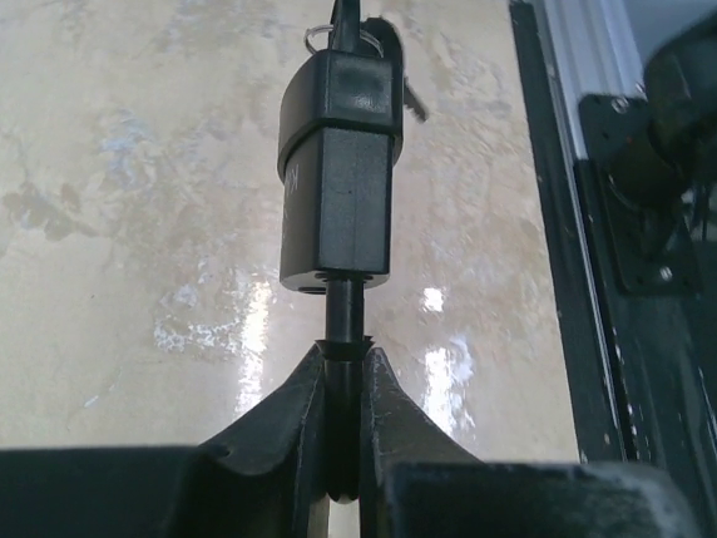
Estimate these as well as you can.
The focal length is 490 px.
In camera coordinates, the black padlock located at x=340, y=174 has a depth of 0.10 m.
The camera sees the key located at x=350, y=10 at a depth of 0.12 m.
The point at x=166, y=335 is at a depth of 0.33 m.
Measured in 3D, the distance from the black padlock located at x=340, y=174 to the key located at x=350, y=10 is 0.05 m.
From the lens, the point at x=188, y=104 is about 0.41 m away.
